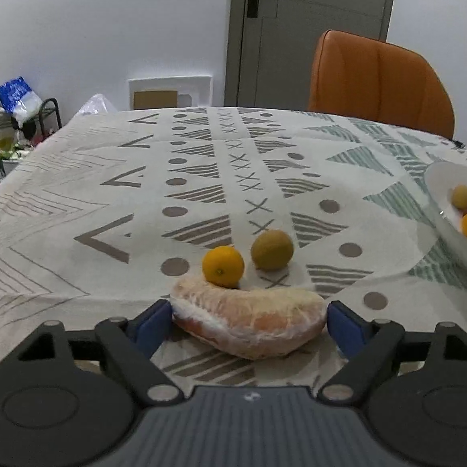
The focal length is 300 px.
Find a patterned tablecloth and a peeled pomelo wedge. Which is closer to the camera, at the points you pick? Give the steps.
Patterned tablecloth: at (101, 191), depth ~ 23.7 cm
Peeled pomelo wedge: at (249, 321), depth ~ 13.6 cm
Comparison: 13.6 < 23.7
Answer: peeled pomelo wedge
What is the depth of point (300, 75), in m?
1.45
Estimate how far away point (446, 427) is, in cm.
4.1
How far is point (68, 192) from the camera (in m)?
0.23
